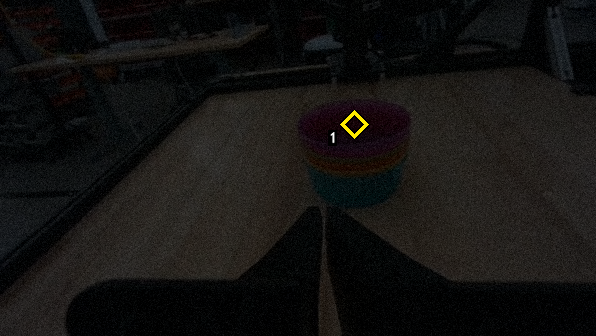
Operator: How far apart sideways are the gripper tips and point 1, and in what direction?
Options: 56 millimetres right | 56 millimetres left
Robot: 56 millimetres right
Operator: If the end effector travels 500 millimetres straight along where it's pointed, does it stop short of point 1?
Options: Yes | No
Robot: No
